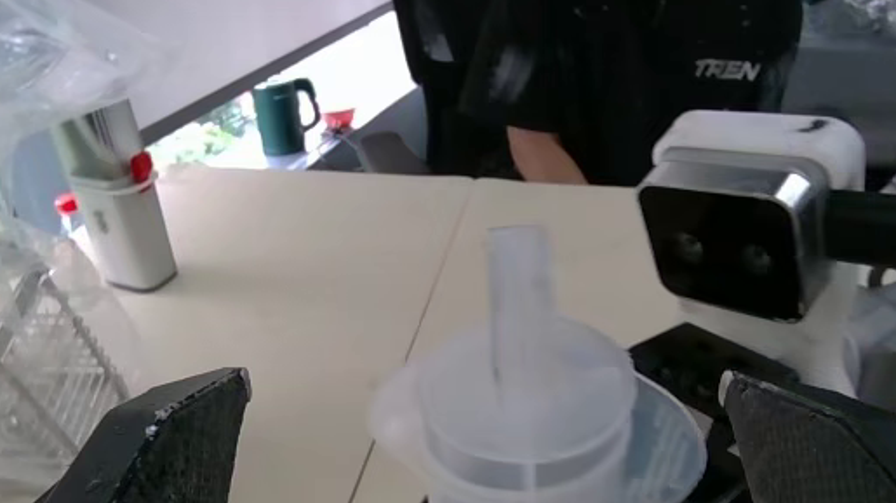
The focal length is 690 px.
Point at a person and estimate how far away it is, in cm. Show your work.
Location: (646, 44)
Edges: (474, 53), (794, 53)
Apparent span = 794 − 474 = 320 px
Physical span ≈ 41.6 cm
Distance = focal length × physical span / apparent span = 690 × 41.6 / 320 = 89.7 cm
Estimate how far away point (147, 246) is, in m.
0.562
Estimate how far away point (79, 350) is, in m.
0.370
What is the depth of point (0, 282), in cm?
32.1
